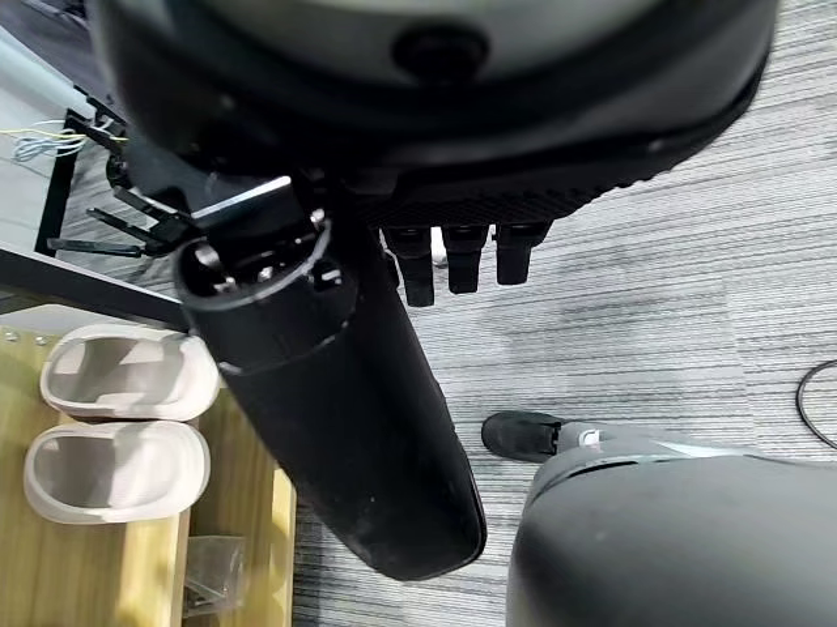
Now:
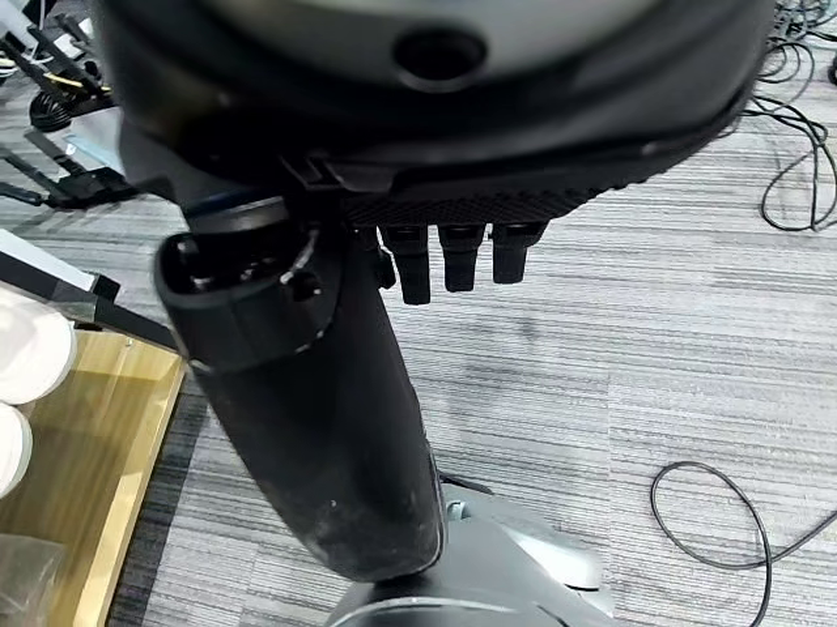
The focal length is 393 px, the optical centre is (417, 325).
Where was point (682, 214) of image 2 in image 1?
[772, 88]
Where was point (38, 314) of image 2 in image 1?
[183, 342]
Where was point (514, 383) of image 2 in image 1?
[617, 316]
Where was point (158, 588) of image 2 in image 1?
[326, 563]
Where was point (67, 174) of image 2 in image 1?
[155, 222]
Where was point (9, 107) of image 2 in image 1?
[89, 177]
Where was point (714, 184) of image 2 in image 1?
[802, 44]
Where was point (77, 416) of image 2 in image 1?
[225, 427]
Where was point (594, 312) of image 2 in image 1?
[692, 222]
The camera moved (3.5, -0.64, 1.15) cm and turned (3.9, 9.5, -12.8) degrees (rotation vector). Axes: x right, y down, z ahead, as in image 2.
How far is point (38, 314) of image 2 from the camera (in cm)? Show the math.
Same point in image 1: (183, 342)
Lens distortion: small
Without the rotation = (183, 342) rotated by (-3.9, -9.5, 12.8) degrees = (84, 306)
Disparity in x = 84 - 38 = 46 px
Pixels from centre = 84 - 417 = -333 px
Depth = (focal length * move right - pixels from centre * move ahead) / disparity = (393 * 3.5 - (-333) * 1.15) / 46 = (1375.5 - (-382.95)) / 46 = 1758.45 / 46 = 38.2 cm
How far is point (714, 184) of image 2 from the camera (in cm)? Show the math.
Same point in image 1: (802, 44)
Lens distortion: too large to triangulate
Depth ~ 65.7 cm
